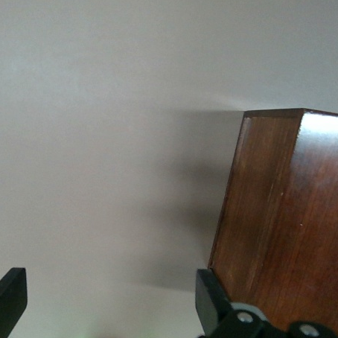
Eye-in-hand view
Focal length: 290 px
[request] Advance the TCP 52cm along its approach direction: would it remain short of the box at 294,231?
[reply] no
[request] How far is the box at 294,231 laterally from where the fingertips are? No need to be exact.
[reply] right: 0.24m
